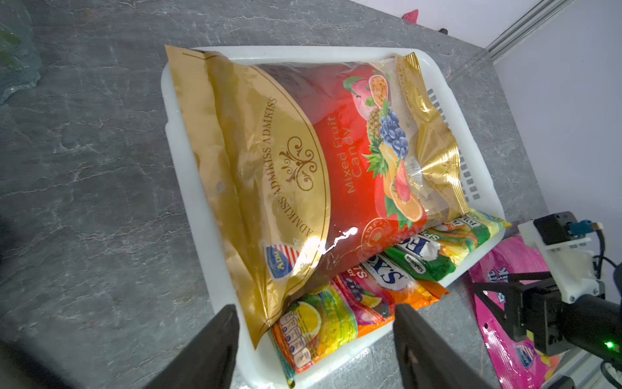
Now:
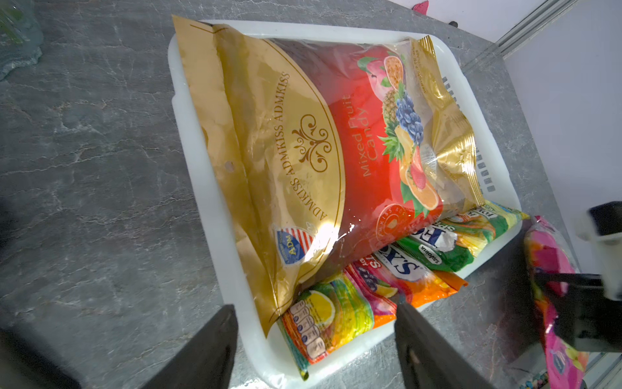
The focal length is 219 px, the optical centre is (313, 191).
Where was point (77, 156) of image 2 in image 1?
[76, 175]
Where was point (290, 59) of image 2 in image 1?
[277, 84]
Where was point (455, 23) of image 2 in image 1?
[445, 31]
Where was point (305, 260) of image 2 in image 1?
[293, 274]
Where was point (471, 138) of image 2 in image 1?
[455, 150]
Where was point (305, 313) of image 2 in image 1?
[293, 324]
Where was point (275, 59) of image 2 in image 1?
[262, 85]
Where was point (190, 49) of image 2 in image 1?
[182, 77]
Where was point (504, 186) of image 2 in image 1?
[488, 194]
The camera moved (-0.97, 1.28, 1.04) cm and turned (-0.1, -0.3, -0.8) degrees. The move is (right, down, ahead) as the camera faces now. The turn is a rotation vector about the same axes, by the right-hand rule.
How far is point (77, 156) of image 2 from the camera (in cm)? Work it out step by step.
Same point in image 1: (76, 175)
Lens distortion: small
Corrected for the turn = (76, 175) rotated by (0.1, 0.3, 0.8) degrees = (79, 171)
Shift in y = 171 - 156 = 15 px
Pixels from centre = 171 - 191 = -20 px
Depth = (focal length * move down - pixels from centre * move ahead) / shift = (219 * 1.28 - (-20) * 1.04) / 15 = (280.32 - (-20.8)) / 15 = 301.12 / 15 = 20.1 cm
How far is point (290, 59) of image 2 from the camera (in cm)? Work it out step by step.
Same point in image 1: (277, 84)
Lens distortion: small, but non-square pixels can throw off triangulation
Depth by eye ~ 16.7 cm
